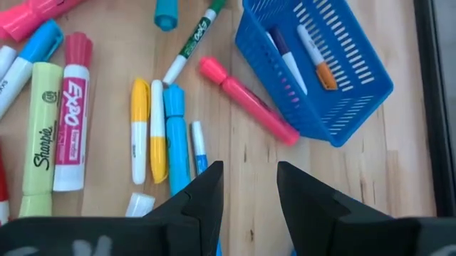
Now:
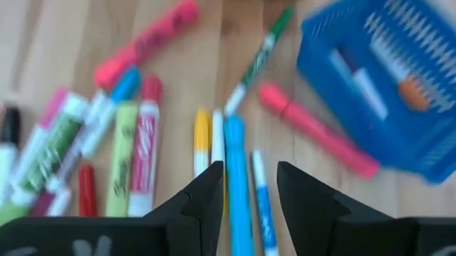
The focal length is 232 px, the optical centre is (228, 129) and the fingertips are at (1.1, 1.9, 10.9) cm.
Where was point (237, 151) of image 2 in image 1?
[177, 121]
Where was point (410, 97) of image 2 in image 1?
[325, 78]
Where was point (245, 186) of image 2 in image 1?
[185, 154]
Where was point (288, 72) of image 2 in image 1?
[227, 46]
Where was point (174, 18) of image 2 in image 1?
out of view
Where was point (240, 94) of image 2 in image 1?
[180, 63]
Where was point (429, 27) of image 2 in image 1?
[340, 23]
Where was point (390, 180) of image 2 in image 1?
[306, 148]
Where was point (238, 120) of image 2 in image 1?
[178, 90]
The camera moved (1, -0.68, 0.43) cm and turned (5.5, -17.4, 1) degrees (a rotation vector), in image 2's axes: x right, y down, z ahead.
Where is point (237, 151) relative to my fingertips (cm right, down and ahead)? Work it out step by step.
Match in image 1: (177, 121)
Lens distortion: small
Without the rotation = (177, 121) rotated by (-5.5, 17.4, -1) degrees = (248, 144)
Disparity in x = 248 − 237 = 11 px
Pixels from centre = 248 − 228 = 20 px
Depth = (focal length × move right − pixels from centre × move ahead) ÷ disparity = (232 × 1 − 20 × 0.43) ÷ 11 = (232 − 8.6) ÷ 11 = 223.4 ÷ 11 = 20.3 cm
Right of the camera = (x − centre x) × depth ÷ focal length = (237 − 228) × 20.3 ÷ 232 = 0.8 cm
Down from the camera = (y − centre y) × depth ÷ focal length = (151 − 129) × 20.3 ÷ 232 = 1.9 cm
Offset = (right, down, depth) − fingertips = (0.8, 1.9, 20.3) − (1.1, 1.9, 10.9) = (-0.3, 0.0, 9.4) cm
Is that point where the fingertips would close? no
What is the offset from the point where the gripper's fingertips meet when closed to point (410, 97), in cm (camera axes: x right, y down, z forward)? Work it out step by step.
Match in image 1: (325, 78)
Lens distortion: small
Without the rotation = (325, 78) rotated by (-5.5, 17.4, -1) degrees = (419, 91)
Disparity in x = 419 − 410 = 9 px, too small to triangulate
Depth ≈ 22.6 cm
Right of the camera ≈ 18.0 cm
Down from the camera ≈ -3.1 cm
Offset = (right, down, depth) − fingertips = (18.0, -3.1, 22.6) − (1.1, 1.9, 10.9) = (16.9, -5.0, 11.7) cm
Is that point where the fingertips would close? no
